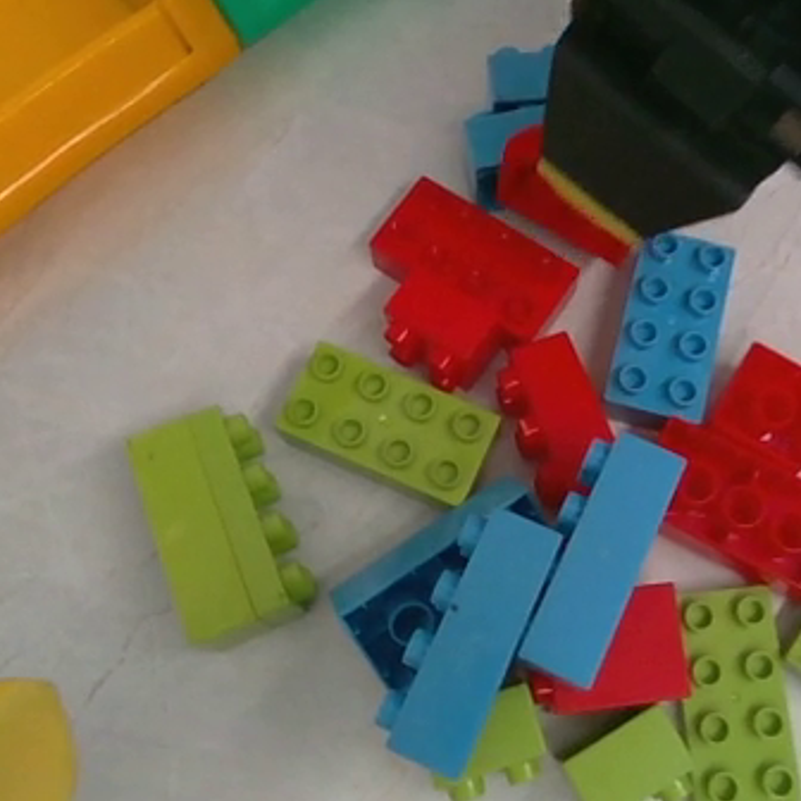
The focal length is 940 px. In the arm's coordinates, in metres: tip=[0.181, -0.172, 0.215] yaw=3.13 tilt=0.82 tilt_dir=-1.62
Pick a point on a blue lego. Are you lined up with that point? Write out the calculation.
Blue lego: at (630, 477)
Where the gripper would land, going straight down: (505, 733)
Error right in the image ≈ 0.031 m
Error up in the image ≈ 0.062 m
Image right, in the arm's axes = (cos(yaw), sin(yaw)) = (cos(3.13), sin(3.13)) = (-1.000, 0.012)
Image up, in the arm's axes = (-sin(yaw), cos(yaw)) = (-0.012, -1.000)
Move = error right × image right + error up × image up = 0.031 × (-1.000, 0.012) + 0.062 × (-0.012, -1.000) = (-0.032, -0.062) m
Goal = tip + move = (0.181, -0.172) + (-0.032, -0.062) = (0.149, -0.234) m
Distance to move = √((-0.032)² + (-0.062)²) = 0.070 m
Lined up (within 0.02 m)? 0.070 ≥ 0.02, so no
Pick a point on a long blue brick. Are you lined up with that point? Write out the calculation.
Long blue brick: at (382, 604)
Where the gripper would land, going straight down: (505, 733)
Error right in the image ≈ -0.034 m
Error up in the image ≈ 0.035 m
Image right, in the arm's axes = (cos(yaw), sin(yaw)) = (cos(3.13), sin(3.13)) = (-1.000, 0.012)
Image up, in the arm's axes = (-sin(yaw), cos(yaw)) = (-0.012, -1.000)
Move = error right × image right + error up × image up = -0.034 × (-1.000, 0.012) + 0.035 × (-0.012, -1.000) = (0.034, -0.035) m
Goal = tip + move = (0.181, -0.172) + (0.034, -0.035) = (0.215, -0.207) m
Distance to move = √(0.034² + (-0.035)²) = 0.049 m
Lined up (within 0.02 m)? 0.049 ≥ 0.02, so no
